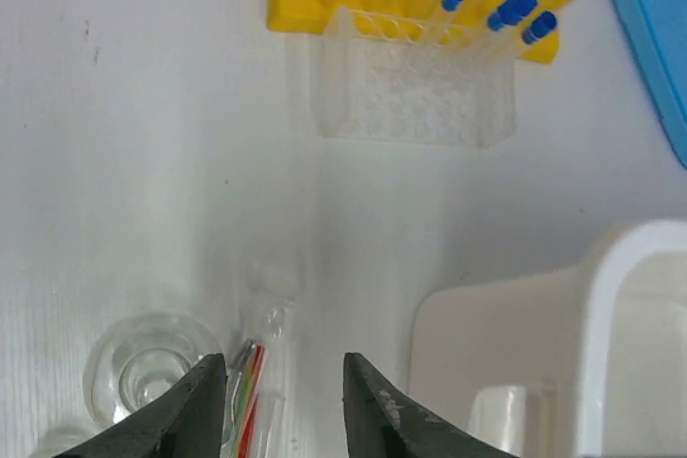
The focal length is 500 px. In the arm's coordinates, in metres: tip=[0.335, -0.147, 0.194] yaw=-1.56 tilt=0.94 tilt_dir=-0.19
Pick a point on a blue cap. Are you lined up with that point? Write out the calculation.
Blue cap: pixel (544, 24)
Spot straight below the gripper: (211, 338)
Offset right in the image: about 0.192 m
Offset up in the image: about 0.192 m
Image right, in the arm's axes = (cos(yaw), sin(yaw)) = (cos(-1.56), sin(-1.56)) = (0.011, -1.000)
Image up, in the arm's axes = (-sin(yaw), cos(yaw)) = (1.000, 0.011)
Move = offset right * image right + offset up * image up = 0.192 * (0.011, -1.000) + 0.192 * (1.000, 0.011) = (0.194, -0.190) m
Goal = tip + move = (0.335, -0.147) + (0.194, -0.190) = (0.529, -0.337) m
Length of the move = sqrt(0.194^2 + (-0.190)^2) = 0.272 m
Lined up (within 0.02 m)? 0.272 >= 0.02, so no
